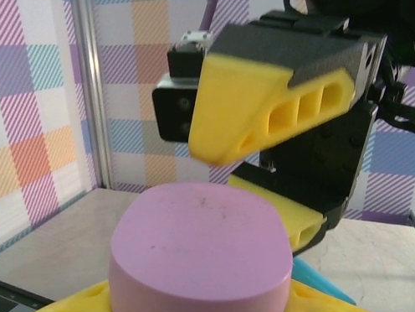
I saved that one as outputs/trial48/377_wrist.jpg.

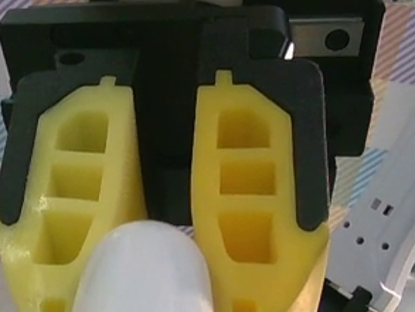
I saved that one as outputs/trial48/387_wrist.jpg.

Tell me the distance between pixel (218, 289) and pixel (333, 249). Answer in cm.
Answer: 35.0
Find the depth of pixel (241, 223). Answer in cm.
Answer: 10.4
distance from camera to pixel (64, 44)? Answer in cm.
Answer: 13.7
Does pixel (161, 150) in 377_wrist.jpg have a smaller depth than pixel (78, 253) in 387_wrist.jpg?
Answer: No
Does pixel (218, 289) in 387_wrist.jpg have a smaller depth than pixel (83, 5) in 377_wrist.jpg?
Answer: Yes
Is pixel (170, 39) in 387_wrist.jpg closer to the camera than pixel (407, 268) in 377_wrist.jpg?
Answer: Yes
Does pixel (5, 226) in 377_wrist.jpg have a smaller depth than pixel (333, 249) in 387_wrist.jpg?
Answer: No
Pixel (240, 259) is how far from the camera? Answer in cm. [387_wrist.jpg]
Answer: 10.7
